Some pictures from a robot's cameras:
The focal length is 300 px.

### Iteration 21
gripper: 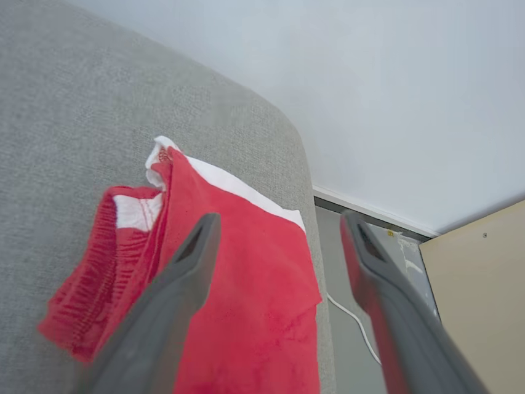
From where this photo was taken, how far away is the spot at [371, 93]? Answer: 52.8 centimeters
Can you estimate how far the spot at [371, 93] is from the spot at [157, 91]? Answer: 39.2 centimeters
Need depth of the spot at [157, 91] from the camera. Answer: 27.4 centimeters
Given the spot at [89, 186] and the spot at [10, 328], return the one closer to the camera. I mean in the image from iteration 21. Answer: the spot at [10, 328]
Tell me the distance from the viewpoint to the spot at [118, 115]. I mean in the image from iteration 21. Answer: 23.7 centimeters

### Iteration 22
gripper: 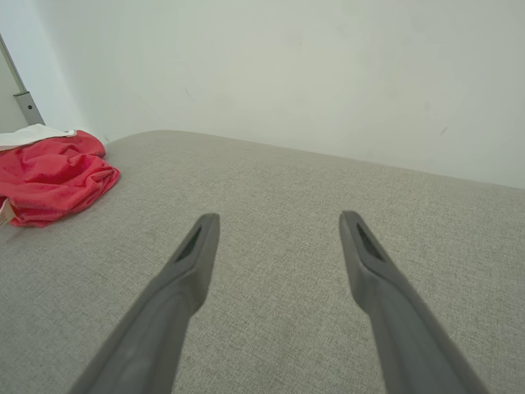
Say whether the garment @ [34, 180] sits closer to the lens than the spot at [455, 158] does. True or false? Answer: true
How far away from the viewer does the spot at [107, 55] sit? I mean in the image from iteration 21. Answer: 26.8 centimeters

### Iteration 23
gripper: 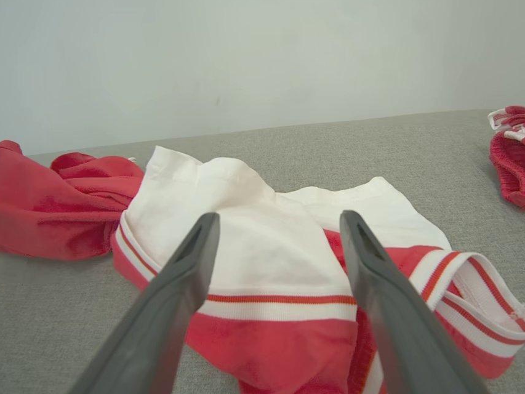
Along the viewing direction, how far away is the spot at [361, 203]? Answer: 25.0 centimeters
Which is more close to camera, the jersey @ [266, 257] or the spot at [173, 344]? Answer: the spot at [173, 344]
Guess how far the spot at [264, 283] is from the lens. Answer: 16.2 centimeters

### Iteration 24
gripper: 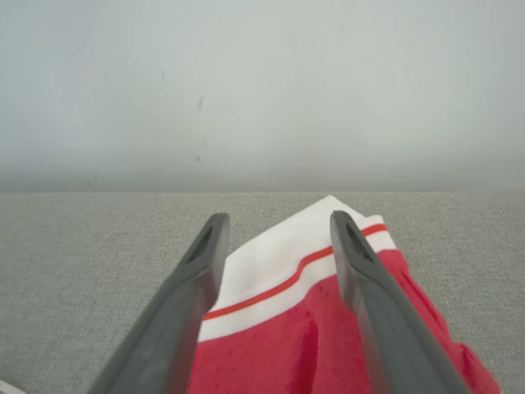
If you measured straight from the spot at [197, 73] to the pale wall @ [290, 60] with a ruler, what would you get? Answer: 10.5 centimeters
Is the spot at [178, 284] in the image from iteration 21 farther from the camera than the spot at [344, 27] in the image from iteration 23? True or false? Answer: false
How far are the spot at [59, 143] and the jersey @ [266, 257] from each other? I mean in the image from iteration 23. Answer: 70.3 centimeters
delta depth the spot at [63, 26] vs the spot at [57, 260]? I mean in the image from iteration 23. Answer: 31.6 centimeters
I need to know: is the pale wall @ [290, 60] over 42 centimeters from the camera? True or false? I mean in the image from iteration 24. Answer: false
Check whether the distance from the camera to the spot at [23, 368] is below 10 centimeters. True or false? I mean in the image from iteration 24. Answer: false
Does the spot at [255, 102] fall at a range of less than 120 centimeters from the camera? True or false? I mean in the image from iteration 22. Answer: true
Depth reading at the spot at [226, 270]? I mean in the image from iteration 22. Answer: 24.7 centimeters
